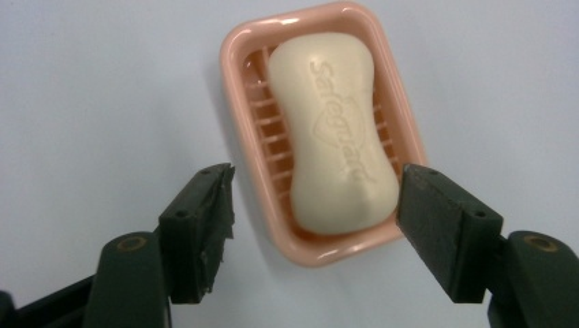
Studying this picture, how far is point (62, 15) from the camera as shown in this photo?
16.0 cm

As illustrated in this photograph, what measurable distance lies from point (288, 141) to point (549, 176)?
0.175m

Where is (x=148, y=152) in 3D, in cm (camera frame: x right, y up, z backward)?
(-7.7, 0.6, -16.2)

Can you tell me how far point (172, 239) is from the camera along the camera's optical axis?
6.7cm

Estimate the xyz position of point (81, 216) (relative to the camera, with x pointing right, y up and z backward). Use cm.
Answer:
(-11.0, -2.8, -15.6)

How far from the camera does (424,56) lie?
0.605 ft

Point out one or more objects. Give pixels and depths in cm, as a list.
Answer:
- pink soap dish [280, 170]: 14.8 cm
- soap bar [331, 130]: 13.2 cm

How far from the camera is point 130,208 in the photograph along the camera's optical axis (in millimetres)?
160

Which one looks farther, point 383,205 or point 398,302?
point 398,302

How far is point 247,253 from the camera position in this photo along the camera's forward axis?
6.54 inches

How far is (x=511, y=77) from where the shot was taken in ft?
0.627

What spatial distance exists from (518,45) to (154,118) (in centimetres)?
23.2

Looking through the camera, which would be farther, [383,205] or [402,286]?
[402,286]

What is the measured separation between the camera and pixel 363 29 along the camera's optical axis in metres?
0.151

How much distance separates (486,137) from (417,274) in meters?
0.097

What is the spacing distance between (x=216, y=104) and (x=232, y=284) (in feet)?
0.332

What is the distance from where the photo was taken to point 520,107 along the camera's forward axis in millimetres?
191
